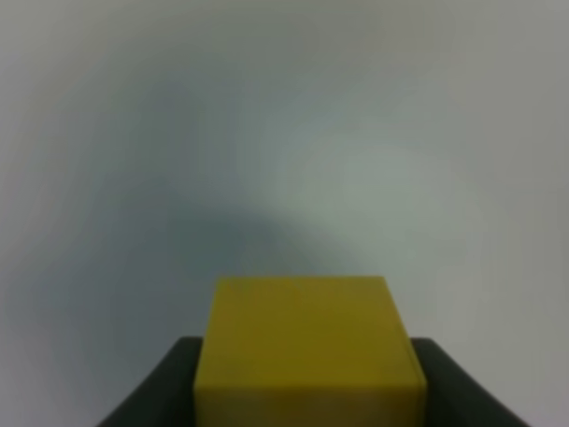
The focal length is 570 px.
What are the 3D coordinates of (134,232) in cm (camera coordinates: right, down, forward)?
(-6.2, 0.8, 23.6)

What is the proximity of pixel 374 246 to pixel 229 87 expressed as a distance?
0.291 feet

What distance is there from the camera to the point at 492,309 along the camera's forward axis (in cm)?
24.5

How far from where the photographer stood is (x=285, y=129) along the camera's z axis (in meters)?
0.232

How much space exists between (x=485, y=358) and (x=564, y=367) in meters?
0.035

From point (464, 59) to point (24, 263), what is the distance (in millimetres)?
198

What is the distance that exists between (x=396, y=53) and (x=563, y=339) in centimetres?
14.2

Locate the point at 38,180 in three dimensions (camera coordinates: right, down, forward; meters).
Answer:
(-0.099, -0.013, 0.232)

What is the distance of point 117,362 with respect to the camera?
0.799 feet

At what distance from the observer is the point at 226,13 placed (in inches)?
8.86

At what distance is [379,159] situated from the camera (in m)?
0.235

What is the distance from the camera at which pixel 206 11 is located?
22.5cm

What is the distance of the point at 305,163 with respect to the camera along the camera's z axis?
0.234 m

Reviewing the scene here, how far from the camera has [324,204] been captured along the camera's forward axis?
237mm

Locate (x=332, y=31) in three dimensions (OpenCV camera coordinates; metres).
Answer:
(0.019, -0.072, 0.227)

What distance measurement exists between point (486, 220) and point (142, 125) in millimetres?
147

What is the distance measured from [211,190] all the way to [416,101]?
9.1cm

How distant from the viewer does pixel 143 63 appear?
0.227 meters
